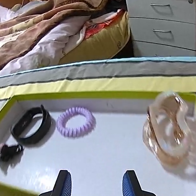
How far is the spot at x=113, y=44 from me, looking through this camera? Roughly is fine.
The depth is 1.01 meters.
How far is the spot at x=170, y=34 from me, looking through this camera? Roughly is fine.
The depth is 0.92 meters.
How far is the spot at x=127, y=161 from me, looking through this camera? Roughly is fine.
The depth is 0.20 meters.
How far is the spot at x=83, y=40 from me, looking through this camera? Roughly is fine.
The depth is 0.90 meters.
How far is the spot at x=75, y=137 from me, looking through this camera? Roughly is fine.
The depth is 0.24 meters.
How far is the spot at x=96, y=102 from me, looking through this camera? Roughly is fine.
The depth is 0.27 meters.
